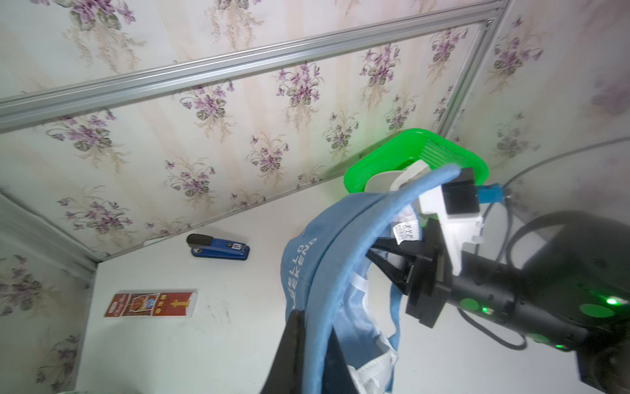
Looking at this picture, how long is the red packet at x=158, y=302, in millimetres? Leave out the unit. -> 198
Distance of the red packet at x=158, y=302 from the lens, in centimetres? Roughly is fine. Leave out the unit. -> 51
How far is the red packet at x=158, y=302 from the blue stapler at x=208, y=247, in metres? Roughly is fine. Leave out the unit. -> 0.15
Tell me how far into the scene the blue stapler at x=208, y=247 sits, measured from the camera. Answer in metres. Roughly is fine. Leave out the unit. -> 0.56
